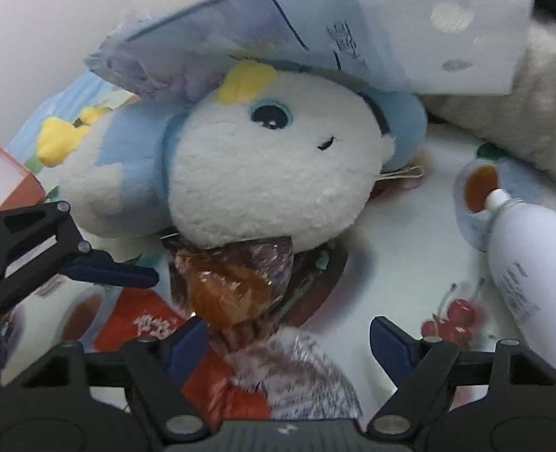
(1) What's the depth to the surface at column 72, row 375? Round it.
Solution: about 7 cm
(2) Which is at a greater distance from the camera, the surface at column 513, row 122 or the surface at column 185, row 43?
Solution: the surface at column 513, row 122
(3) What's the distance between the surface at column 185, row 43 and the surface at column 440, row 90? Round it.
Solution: about 16 cm
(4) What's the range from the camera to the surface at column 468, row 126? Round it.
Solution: about 26 cm
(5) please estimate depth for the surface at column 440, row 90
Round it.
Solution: about 20 cm
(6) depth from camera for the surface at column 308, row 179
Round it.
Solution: about 17 cm
